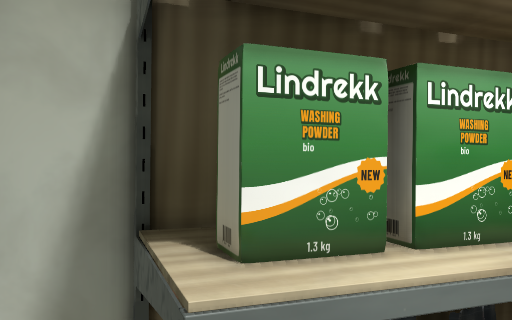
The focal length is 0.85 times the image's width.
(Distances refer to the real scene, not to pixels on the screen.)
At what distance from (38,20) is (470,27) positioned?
766 millimetres

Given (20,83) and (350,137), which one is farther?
(20,83)

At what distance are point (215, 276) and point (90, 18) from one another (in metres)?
0.473

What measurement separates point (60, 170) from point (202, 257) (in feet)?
1.001

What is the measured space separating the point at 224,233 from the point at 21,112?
14.50 inches

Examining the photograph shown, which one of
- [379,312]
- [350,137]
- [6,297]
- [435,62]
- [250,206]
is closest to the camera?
[379,312]

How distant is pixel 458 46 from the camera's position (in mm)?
919

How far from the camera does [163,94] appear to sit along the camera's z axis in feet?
2.291

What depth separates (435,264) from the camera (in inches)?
18.50

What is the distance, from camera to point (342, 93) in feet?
1.647

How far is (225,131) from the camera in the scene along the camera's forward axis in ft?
1.678

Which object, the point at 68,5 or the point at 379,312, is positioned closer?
the point at 379,312

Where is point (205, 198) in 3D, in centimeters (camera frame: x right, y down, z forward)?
(-8.4, 6.4, 72.4)

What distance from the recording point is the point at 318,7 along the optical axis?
2.433ft

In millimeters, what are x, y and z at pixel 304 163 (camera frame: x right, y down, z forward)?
(54, 4, 485)

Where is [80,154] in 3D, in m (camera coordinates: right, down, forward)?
(-0.270, -0.008, 0.669)

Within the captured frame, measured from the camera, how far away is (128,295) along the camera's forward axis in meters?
0.696

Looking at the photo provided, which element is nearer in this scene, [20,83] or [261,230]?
[261,230]

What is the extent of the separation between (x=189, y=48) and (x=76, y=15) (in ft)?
0.579

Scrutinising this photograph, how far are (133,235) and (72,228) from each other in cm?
9.2

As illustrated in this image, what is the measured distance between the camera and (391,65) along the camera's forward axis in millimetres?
858

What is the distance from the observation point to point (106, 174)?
0.683 metres

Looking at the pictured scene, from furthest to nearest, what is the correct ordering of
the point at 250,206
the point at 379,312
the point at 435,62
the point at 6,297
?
the point at 435,62, the point at 6,297, the point at 250,206, the point at 379,312
